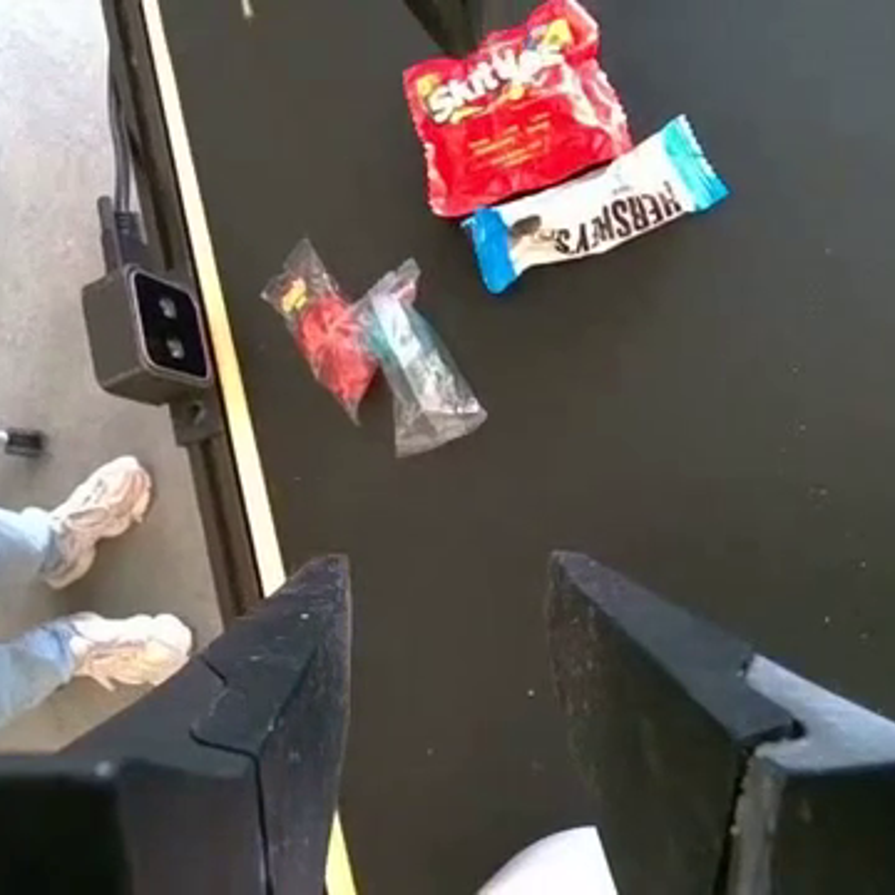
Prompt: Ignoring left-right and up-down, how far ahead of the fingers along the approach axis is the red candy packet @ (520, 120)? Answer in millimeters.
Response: 243 mm

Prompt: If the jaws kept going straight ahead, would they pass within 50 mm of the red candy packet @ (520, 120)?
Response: No

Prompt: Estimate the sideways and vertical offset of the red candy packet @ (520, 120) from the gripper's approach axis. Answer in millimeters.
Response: Right 42 mm, then up 66 mm

